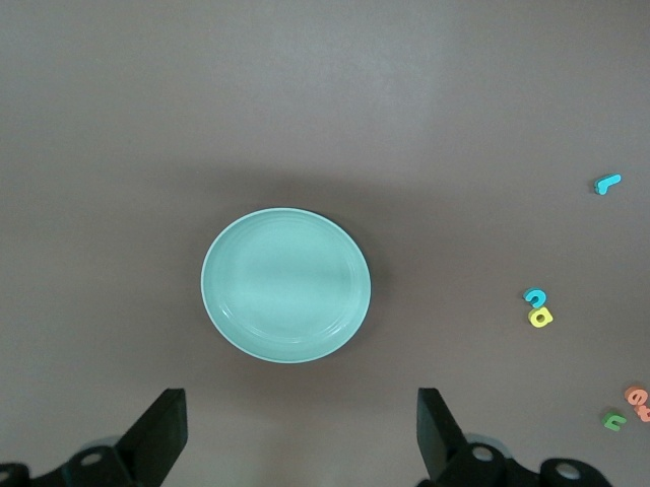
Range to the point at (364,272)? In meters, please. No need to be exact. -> About 0.45 meters from the camera.
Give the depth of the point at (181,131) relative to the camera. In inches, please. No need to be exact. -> Somewhere near 17 inches.
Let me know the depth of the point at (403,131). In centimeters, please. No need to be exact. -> Approximately 42 centimeters.
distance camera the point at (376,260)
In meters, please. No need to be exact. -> About 0.47 meters from the camera.
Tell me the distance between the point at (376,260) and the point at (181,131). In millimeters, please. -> Just about 263 millimeters.
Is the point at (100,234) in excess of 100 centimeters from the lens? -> No.
